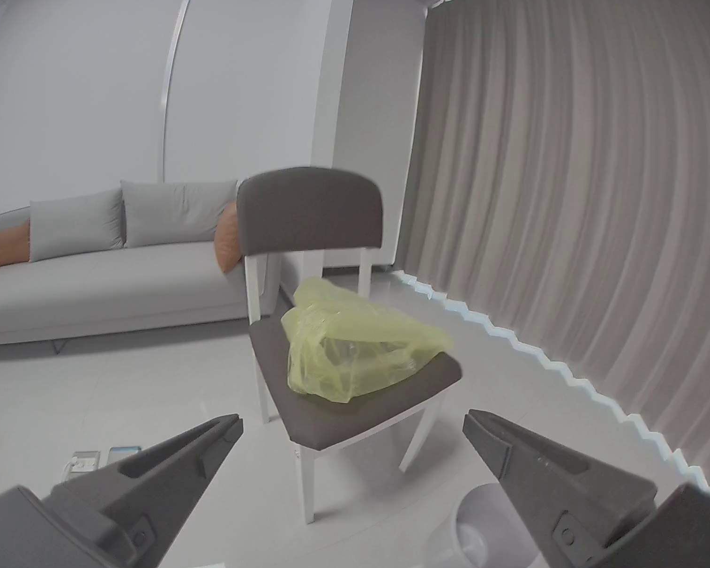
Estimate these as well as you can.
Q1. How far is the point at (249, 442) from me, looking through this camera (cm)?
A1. 65.6 cm

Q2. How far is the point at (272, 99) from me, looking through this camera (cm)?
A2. 137.2 cm

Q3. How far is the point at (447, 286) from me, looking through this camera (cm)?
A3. 196.6 cm

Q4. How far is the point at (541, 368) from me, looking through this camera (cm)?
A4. 119.3 cm

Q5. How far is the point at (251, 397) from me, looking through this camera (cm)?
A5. 83.3 cm

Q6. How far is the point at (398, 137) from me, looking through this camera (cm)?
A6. 201.9 cm

